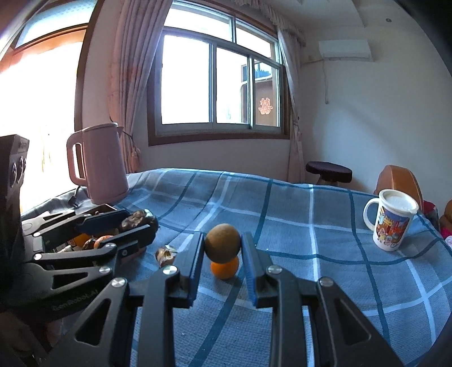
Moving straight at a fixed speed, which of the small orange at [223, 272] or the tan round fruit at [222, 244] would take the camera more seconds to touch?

The small orange

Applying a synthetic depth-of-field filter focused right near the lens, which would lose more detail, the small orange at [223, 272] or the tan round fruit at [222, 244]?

The small orange

